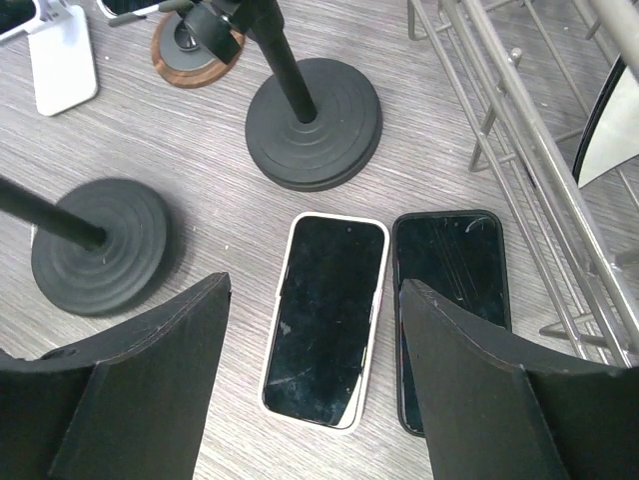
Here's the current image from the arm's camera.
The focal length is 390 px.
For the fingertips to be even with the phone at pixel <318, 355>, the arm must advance 0.032 m.
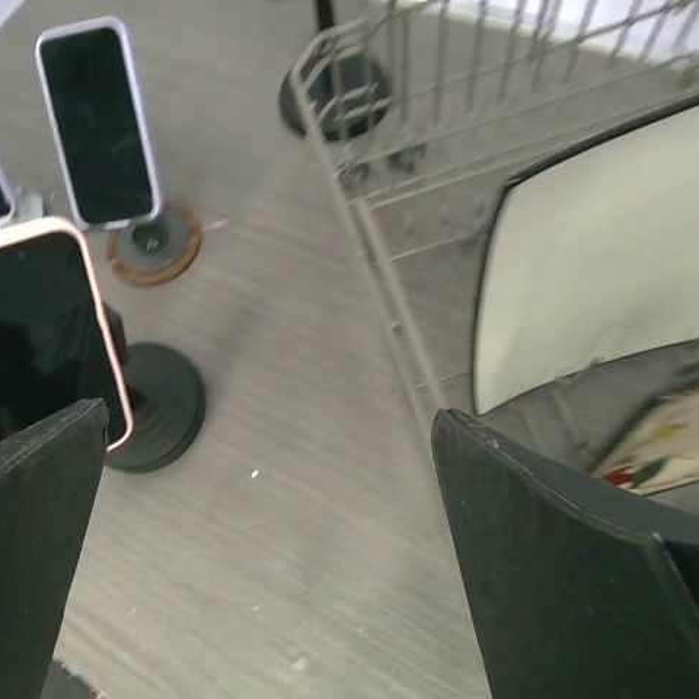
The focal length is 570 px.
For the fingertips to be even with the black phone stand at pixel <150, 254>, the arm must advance 0.325 m.
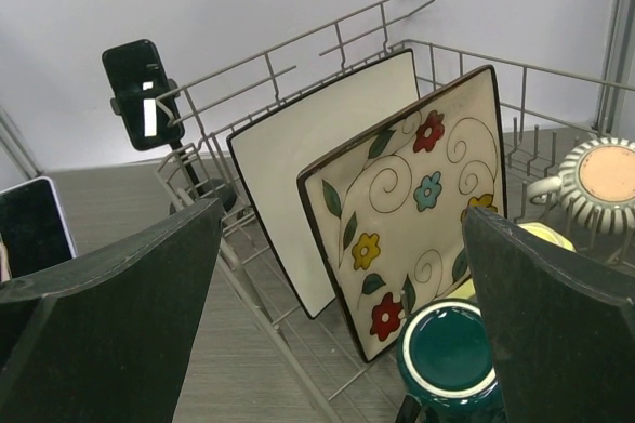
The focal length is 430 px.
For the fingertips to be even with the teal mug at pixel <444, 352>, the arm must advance 0.006 m.
